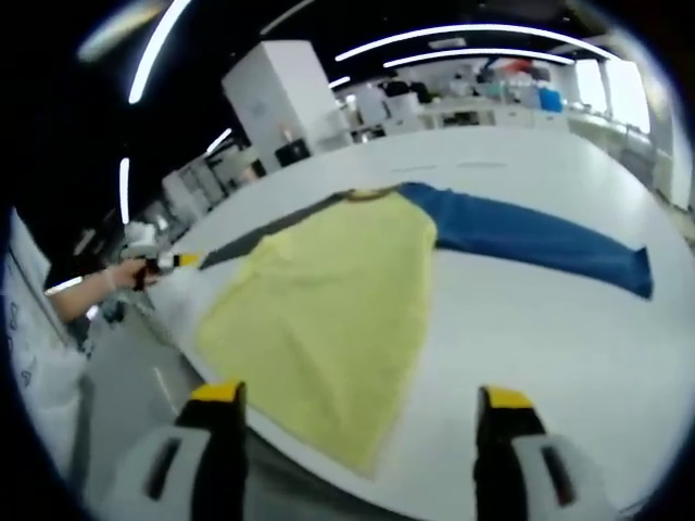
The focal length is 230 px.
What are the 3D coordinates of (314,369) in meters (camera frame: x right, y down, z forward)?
(-0.039, 0.081, 0.193)

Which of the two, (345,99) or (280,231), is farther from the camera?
(345,99)

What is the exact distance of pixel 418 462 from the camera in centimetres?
11.0

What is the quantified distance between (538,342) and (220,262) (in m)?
0.617

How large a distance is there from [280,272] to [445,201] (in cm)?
28.1

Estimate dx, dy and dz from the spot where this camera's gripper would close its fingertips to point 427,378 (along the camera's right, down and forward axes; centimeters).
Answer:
(4.1, 1.8, 2.7)

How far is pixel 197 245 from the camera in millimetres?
803

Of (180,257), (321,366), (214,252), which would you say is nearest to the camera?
(321,366)

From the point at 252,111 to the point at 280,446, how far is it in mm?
3504

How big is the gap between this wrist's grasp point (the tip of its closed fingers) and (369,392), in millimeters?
44

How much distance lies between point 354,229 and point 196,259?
1.218 feet

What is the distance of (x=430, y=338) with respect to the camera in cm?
17.9

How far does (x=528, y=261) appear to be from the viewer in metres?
0.193

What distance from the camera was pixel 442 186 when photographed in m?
0.377

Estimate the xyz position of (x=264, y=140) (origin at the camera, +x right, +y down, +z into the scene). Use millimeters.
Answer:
(-1300, -1953, 2545)

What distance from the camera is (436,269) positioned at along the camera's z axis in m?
0.233

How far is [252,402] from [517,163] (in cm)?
62.8

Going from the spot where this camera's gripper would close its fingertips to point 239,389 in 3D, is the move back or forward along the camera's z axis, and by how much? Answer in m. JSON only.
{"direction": "back", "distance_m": 0.034}

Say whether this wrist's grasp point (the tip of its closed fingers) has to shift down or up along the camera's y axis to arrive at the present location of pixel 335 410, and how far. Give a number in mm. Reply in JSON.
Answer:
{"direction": "down", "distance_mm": 47}

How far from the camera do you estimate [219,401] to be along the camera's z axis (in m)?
0.080

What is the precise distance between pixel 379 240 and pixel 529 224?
0.208 meters

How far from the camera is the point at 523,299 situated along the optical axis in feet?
0.546

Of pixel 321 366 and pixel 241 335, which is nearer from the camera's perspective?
pixel 321 366

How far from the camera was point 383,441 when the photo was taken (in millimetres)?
129

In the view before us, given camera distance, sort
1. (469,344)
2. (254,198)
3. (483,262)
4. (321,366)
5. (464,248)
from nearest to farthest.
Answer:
(469,344), (321,366), (483,262), (464,248), (254,198)

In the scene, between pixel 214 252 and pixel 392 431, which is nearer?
pixel 392 431

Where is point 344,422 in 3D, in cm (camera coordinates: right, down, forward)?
(-1.0, 10.7, 14.7)
